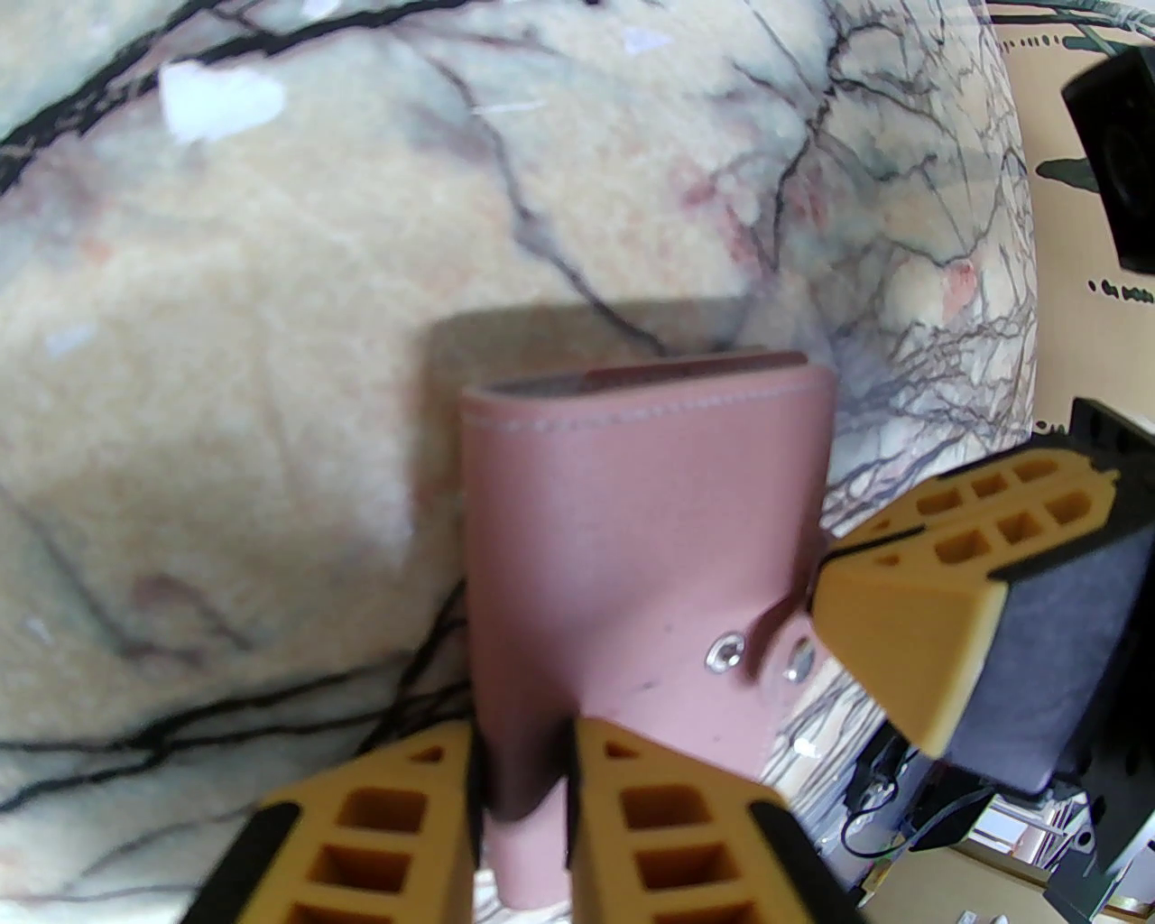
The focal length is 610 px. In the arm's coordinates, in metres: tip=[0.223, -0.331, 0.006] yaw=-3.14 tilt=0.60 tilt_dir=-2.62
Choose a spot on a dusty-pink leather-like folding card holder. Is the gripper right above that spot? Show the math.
Dusty-pink leather-like folding card holder: at (643, 537)
Where the gripper would land: (493, 720)
Error right in the picture ≈ 0.016 m
Error up in the picture ≈ 0.035 m
Picture right, in the arm's axes = (cos(yaw), sin(yaw)) = (cos(-3.14), sin(-3.14)) = (-1.000, -0.002)
Picture up, in the arm's axes = (-sin(yaw), cos(yaw)) = (0.002, -1.000)
Move = error right × picture right + error up × picture up = 0.016 × (-1.000, -0.002) + 0.035 × (0.002, -1.000) = (-0.016, -0.035) m
Target = tip + move = (0.223, -0.331) + (-0.016, -0.035) = (0.207, -0.366) m
Length of the move = √((-0.016)² + (-0.035)²) = 0.038 m
Lined up (within 0.02 m)? 0.038 ≥ 0.02, so no
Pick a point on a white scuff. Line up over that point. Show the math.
White scuff: at (206, 104)
Where the gripper would land: (493, 720)
Error right in the picture ≈ -0.040 m
Error up in the picture ≈ 0.090 m
Picture right, in the arm's axes = (cos(yaw), sin(yaw)) = (cos(-3.14), sin(-3.14)) = (-1.000, -0.002)
Picture up, in the arm's axes = (-sin(yaw), cos(yaw)) = (0.002, -1.000)
Move = error right × picture right + error up × picture up = -0.040 × (-1.000, -0.002) + 0.090 × (0.002, -1.000) = (0.040, -0.090) m
Target = tip + move = (0.223, -0.331) + (0.040, -0.090) = (0.263, -0.421) m
Length of the move = √(0.040² + (-0.090)²) = 0.098 m
Lined up before the move (within 0.02 m)? 0.098 ≥ 0.02, so no
